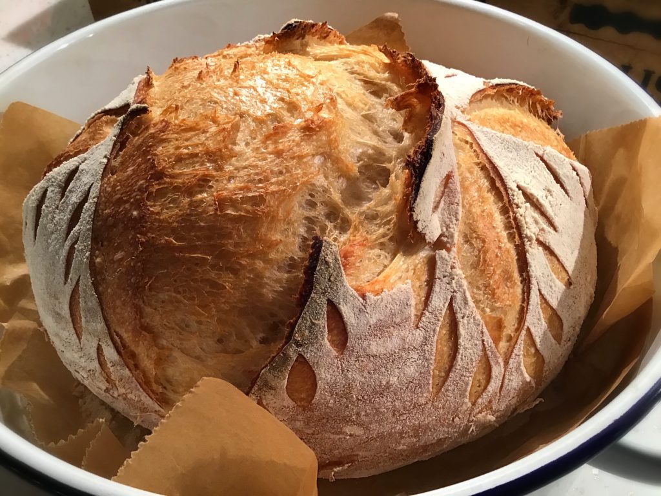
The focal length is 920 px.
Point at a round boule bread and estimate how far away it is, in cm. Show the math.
Pixel: (317, 243)
Edges: (24, 219), (595, 263)
Size in the image = sqrt((595 - 24)^2 + (263 - 219)^2) = 573 px
Real size: about 22.0 cm
Distance = focal length * real size / size in the image = 920 * 22.0 / 573 = 35.3 cm
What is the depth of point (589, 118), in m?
0.46
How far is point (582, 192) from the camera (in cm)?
39.8
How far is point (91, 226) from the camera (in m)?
0.36
